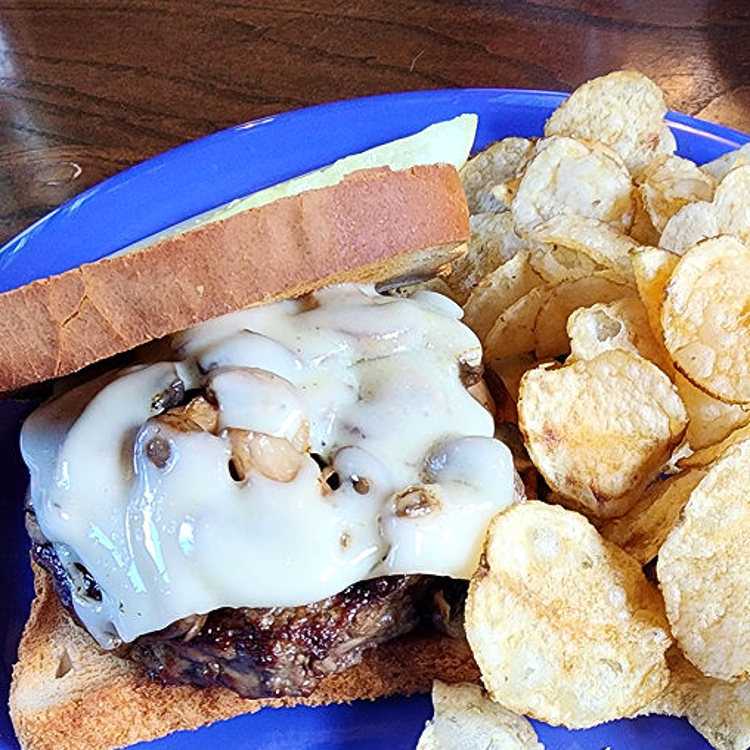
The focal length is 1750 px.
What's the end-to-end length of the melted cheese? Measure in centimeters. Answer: 10.7cm, roughly.
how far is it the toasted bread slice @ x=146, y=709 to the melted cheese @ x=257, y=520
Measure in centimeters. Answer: ~6.8cm
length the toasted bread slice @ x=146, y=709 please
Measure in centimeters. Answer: Around 11.8cm long.
